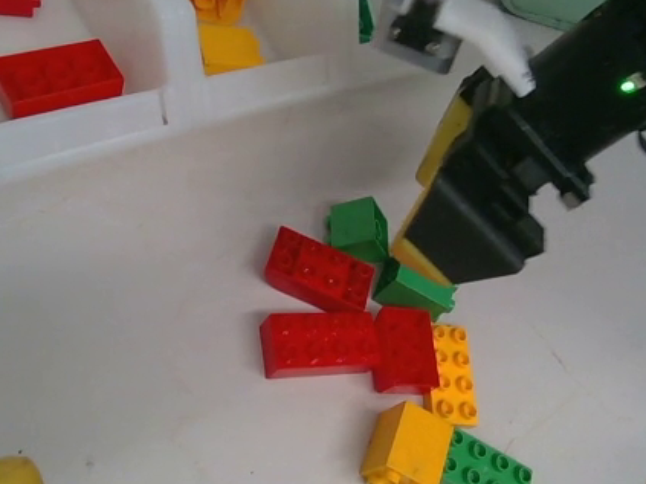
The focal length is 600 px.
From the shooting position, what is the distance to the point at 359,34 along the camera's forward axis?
410mm

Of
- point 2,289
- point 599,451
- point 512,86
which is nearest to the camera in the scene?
point 512,86

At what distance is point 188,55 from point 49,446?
209 millimetres

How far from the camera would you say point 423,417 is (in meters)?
0.318

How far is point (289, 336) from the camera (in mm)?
323

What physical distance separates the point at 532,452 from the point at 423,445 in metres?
0.104

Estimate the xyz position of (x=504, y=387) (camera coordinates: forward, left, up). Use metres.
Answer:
(0.388, -0.119, -0.095)

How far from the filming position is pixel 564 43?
260 mm

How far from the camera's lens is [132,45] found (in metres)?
0.339

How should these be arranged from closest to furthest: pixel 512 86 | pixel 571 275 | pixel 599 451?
pixel 512 86 < pixel 599 451 < pixel 571 275

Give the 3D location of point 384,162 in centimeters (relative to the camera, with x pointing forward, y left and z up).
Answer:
(43.9, -4.5, 5.8)

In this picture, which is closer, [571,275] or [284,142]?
[284,142]

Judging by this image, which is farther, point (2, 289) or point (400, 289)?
point (400, 289)

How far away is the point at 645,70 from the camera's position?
0.797 feet

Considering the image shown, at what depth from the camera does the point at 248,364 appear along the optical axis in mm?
327

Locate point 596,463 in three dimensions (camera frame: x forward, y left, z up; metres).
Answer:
(0.389, -0.182, -0.147)

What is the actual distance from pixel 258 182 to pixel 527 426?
23.4 centimetres

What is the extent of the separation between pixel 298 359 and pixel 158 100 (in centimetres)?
16.0

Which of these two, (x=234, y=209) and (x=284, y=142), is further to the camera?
(x=284, y=142)

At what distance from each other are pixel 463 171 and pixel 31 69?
0.237 meters

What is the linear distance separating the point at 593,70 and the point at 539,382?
0.228 m

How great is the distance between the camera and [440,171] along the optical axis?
26.1 cm

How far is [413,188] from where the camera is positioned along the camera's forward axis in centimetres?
43.8
